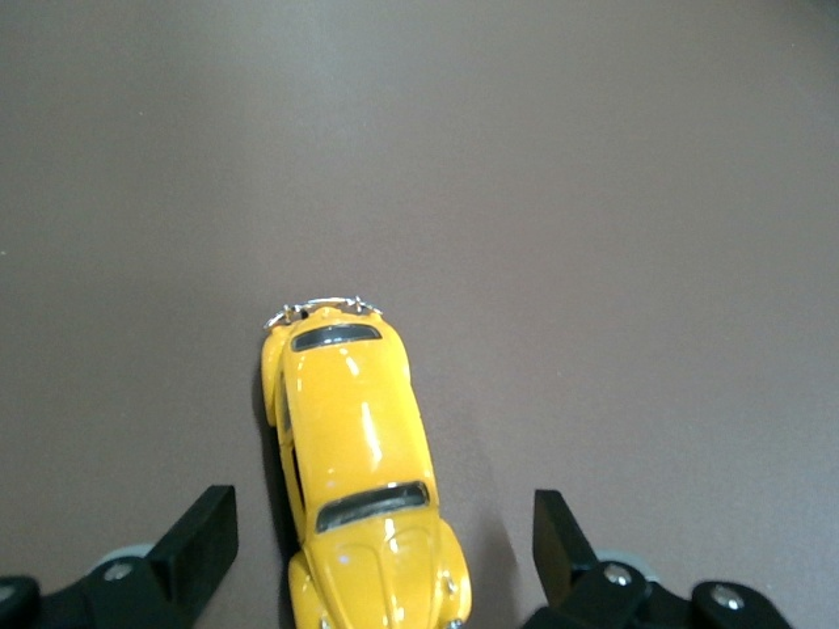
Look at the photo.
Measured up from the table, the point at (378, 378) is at 2.9 cm.
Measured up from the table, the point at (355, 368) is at 2.9 cm.
